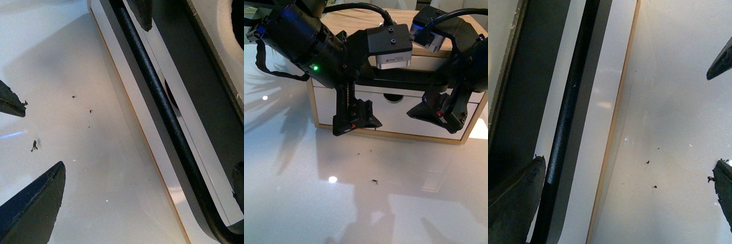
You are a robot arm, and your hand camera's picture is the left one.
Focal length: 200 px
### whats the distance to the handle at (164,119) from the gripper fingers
27 millimeters

